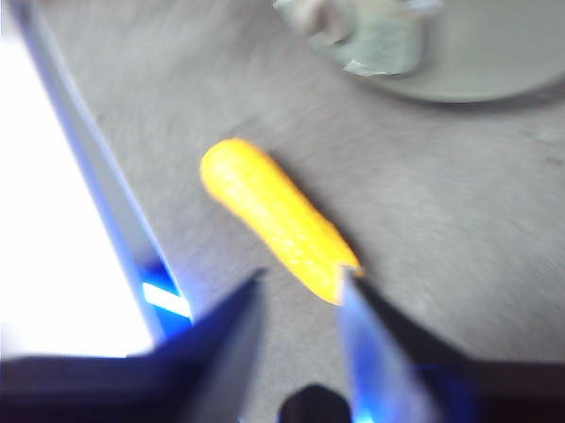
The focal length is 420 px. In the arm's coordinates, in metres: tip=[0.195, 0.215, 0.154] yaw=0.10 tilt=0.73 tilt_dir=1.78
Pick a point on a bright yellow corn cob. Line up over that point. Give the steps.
Bright yellow corn cob: pixel (240, 175)
Spot straight below the gripper: (329, 316)
Offset right in the picture: about -0.055 m
Offset up in the picture: about 0.084 m
Picture right, in the arm's axes = (cos(yaw), sin(yaw)) = (cos(0.10), sin(0.10)) = (0.995, 0.100)
Picture up, in the arm's axes = (-sin(yaw), cos(yaw)) = (-0.100, 0.995)
Move = offset right * picture right + offset up * picture up = -0.055 * (0.995, 0.100) + 0.084 * (-0.100, 0.995) = (-0.063, 0.078) m
New position = tip + move = (0.195, 0.215) + (-0.063, 0.078) = (0.132, 0.293) m
Distance to move = sqrt((-0.063)^2 + 0.078^2) = 0.100 m
Lined up to begin with (within 0.02 m)? 0.100 >= 0.02, so no
